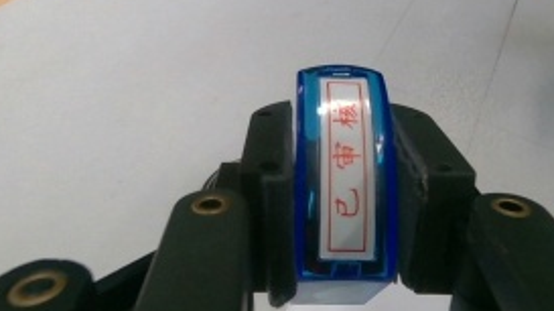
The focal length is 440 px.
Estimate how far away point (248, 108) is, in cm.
31.8
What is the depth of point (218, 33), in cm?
36.9
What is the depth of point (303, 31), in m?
0.380
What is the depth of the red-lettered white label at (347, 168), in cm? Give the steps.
Actual size ~ 4.3 cm
Edge pixels: (347, 80), (347, 259)
Size in the image = 259 - 80 = 179 px
Depth = focal length * actual size / size in the image = 440 * 4.3 / 179 = 10.6 cm
